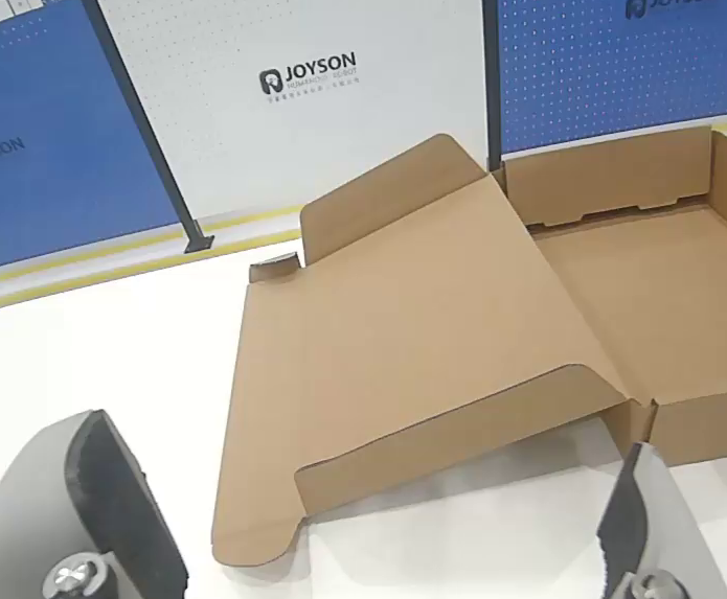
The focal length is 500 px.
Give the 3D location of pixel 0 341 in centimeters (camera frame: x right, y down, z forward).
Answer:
(-41.6, 4.4, 57.0)

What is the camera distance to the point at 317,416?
1.146 ft

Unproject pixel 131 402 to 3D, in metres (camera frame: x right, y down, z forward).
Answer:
(-0.207, 0.090, 0.438)

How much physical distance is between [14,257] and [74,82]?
3.387 feet

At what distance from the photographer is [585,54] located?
2.329m

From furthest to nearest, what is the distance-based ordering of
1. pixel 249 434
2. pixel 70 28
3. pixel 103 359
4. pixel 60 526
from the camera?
pixel 70 28
pixel 103 359
pixel 249 434
pixel 60 526

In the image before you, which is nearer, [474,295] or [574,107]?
[474,295]

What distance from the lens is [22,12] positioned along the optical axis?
2183 millimetres

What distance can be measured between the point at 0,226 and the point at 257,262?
107.62 inches

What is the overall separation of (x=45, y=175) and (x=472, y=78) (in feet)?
6.557

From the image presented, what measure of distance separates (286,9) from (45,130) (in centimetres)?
118.6

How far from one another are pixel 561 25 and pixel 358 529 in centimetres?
248.0

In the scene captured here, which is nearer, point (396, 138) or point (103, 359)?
point (103, 359)

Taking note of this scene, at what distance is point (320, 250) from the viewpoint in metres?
0.542

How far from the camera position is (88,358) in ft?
1.663

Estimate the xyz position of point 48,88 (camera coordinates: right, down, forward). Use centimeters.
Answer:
(-133.2, -88.8, 231.2)

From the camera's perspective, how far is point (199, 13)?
2.212 meters

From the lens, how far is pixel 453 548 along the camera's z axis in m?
0.273

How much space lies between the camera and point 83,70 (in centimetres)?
228.9

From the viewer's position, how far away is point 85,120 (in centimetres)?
239.2

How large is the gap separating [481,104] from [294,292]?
2.182m

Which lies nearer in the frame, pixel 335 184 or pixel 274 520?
pixel 274 520

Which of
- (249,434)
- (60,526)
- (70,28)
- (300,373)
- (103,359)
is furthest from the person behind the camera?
(70,28)
